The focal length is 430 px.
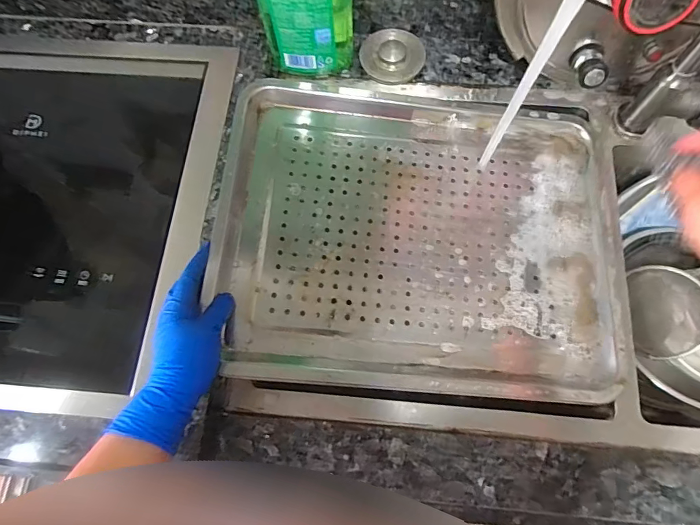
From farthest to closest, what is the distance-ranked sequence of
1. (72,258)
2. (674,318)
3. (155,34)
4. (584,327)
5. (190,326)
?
(72,258), (155,34), (674,318), (584,327), (190,326)

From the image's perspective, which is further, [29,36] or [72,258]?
[72,258]

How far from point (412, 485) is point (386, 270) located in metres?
0.217

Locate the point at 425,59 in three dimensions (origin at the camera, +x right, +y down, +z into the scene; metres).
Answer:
(0.100, -0.267, 0.560)

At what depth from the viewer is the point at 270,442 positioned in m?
0.433

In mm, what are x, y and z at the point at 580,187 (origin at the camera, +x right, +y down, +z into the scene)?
(276, -90, 505)

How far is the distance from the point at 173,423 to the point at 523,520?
0.333 m

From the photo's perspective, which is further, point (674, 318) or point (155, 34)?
point (155, 34)

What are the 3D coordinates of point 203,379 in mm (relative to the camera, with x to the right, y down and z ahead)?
(-133, 106, 391)

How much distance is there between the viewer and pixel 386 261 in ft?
1.547

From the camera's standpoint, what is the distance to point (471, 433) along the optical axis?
16.82 inches

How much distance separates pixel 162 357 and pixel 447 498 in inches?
11.79

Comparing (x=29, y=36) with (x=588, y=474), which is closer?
(x=588, y=474)

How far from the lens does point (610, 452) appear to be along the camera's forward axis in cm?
41.7

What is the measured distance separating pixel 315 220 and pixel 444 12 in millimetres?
320

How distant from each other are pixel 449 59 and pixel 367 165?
0.204 m

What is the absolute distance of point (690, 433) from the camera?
41.6 centimetres

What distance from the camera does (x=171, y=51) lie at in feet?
1.973

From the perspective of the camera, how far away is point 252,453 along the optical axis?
16.84 inches

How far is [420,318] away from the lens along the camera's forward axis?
1.494 ft

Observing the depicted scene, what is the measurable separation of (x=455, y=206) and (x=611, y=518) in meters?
0.347

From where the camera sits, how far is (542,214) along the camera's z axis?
19.45 inches

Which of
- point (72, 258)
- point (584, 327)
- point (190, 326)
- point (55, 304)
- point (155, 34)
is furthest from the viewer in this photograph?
point (55, 304)
